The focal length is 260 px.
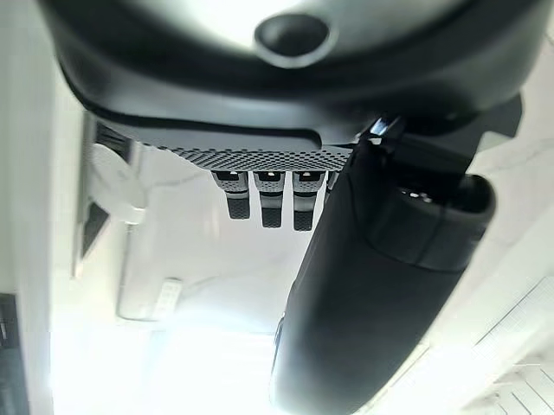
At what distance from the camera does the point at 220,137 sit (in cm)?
6.3

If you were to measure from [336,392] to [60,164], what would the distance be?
38.9 cm

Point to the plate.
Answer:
[117,177]

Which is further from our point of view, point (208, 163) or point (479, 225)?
point (208, 163)

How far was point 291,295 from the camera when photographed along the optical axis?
0.080m

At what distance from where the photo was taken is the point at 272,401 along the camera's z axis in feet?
0.319

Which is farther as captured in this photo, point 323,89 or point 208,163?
point 208,163

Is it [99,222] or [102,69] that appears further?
[99,222]

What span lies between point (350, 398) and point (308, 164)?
0.252ft

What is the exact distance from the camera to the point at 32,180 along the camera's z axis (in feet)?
1.034

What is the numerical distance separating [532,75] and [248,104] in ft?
4.249

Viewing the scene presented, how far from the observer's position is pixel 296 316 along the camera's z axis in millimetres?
73

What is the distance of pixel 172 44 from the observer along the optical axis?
0.044m

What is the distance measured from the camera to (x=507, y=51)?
0.137 ft

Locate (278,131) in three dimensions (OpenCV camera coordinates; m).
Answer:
(-0.002, -0.020, 0.059)

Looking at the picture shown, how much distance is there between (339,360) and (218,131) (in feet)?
0.212

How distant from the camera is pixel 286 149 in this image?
0.233 ft

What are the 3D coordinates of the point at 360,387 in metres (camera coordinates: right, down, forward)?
(0.020, 0.046, 0.072)
